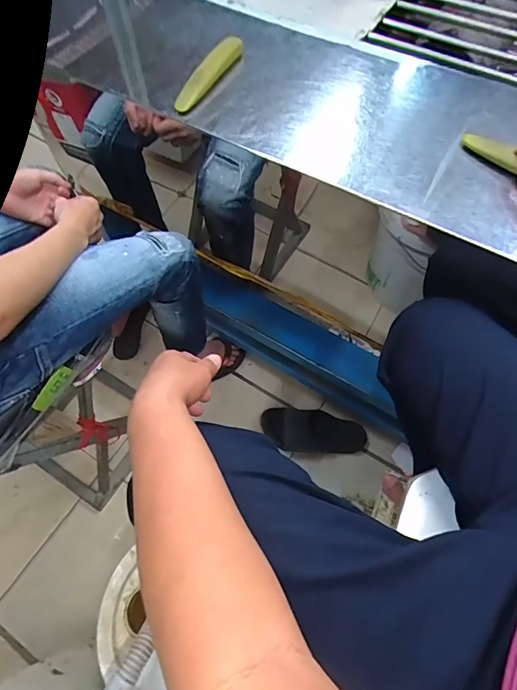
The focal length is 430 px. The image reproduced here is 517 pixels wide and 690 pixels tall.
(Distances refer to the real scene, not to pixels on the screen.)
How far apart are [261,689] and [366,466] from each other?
96.9 centimetres

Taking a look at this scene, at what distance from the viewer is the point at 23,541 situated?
1.061 m

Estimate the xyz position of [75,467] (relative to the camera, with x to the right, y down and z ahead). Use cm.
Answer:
(-48.3, 32.3, 112.8)

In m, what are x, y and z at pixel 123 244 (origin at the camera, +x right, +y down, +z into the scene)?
(-0.209, -0.156, 0.664)

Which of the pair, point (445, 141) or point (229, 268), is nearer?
point (445, 141)

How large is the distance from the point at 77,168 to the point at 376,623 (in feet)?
4.009

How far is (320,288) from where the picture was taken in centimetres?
155.4

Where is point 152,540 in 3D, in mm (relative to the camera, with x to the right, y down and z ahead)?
(-68, 124, 273)

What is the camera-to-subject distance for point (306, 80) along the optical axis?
63.5 centimetres

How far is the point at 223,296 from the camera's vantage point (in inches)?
41.24

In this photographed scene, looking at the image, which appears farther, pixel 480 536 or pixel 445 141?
pixel 445 141

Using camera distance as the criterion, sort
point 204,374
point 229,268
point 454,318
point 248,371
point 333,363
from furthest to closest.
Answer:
point 248,371 > point 333,363 > point 229,268 > point 454,318 > point 204,374

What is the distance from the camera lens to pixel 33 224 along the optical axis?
733mm

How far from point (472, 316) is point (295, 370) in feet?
1.949

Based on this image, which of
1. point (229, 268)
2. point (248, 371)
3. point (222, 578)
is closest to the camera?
point (222, 578)

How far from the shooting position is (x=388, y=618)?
33.3 centimetres

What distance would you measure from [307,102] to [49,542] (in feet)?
3.546

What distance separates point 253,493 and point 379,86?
586mm

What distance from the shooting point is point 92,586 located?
1.024 meters

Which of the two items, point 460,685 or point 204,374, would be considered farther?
point 204,374

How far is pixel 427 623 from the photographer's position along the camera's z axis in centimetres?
33.6

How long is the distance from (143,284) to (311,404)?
713 millimetres

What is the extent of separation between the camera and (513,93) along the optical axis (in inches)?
24.04
